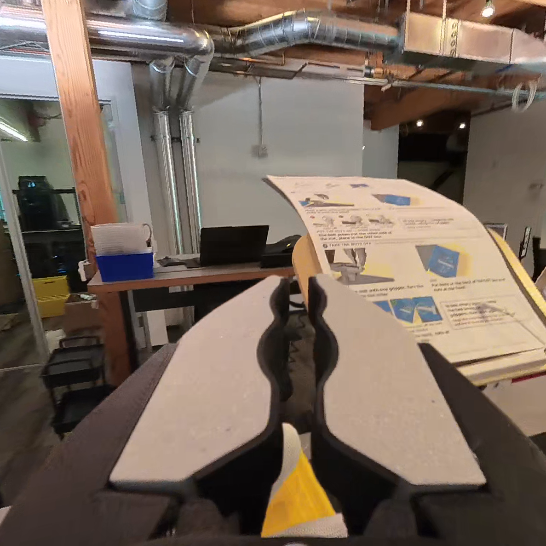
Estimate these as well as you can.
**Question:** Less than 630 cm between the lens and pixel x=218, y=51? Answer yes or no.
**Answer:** Yes

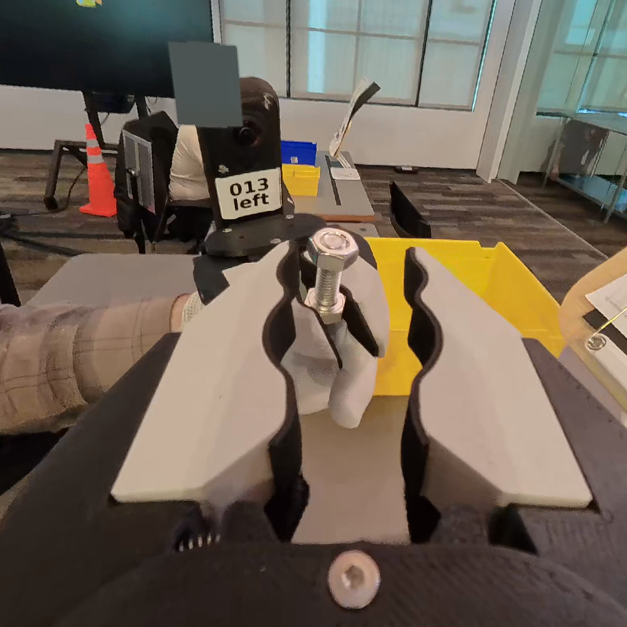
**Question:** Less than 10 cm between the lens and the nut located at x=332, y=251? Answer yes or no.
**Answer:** No

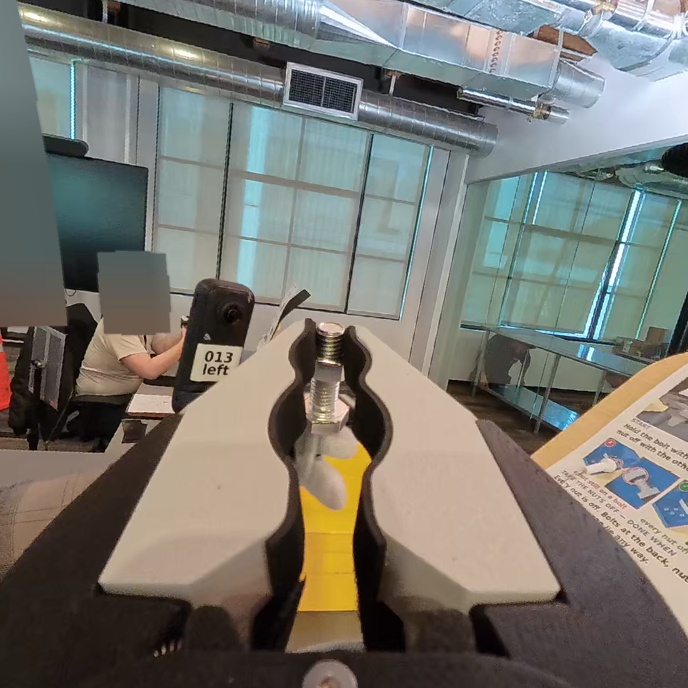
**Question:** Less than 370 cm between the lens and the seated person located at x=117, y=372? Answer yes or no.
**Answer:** Yes

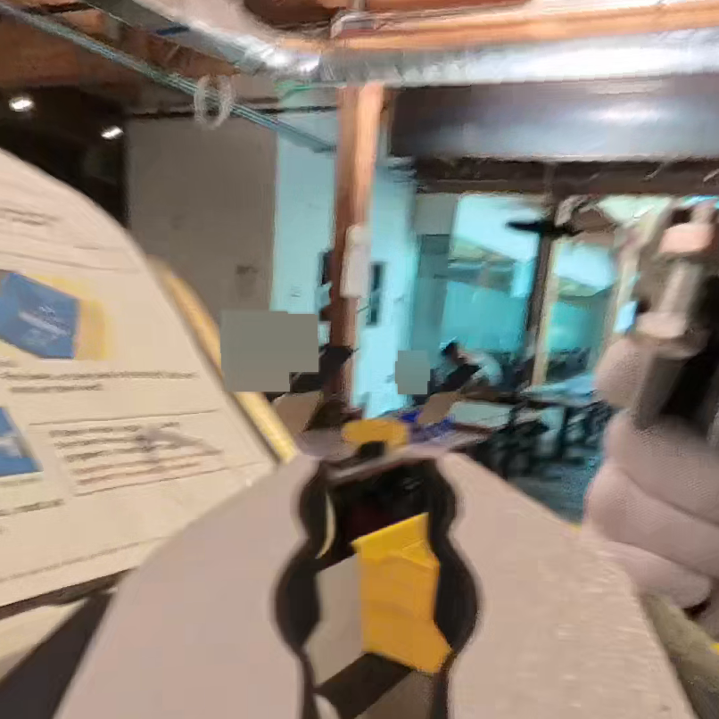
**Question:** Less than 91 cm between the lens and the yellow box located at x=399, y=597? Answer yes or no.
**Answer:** Yes

